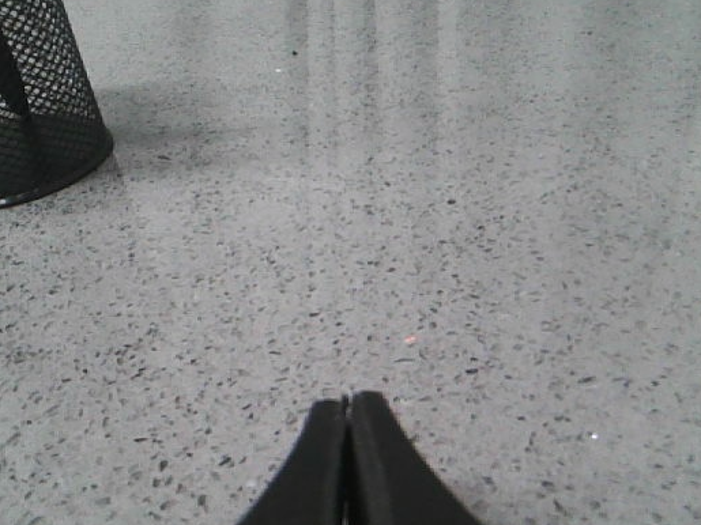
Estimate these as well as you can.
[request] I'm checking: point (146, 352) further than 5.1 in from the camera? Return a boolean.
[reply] True
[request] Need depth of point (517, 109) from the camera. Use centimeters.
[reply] 29.4 cm
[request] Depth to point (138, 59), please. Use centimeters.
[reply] 38.9 cm
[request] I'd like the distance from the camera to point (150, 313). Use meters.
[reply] 0.206 m
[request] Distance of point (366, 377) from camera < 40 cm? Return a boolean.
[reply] True
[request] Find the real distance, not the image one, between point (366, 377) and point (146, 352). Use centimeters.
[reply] 6.5 cm
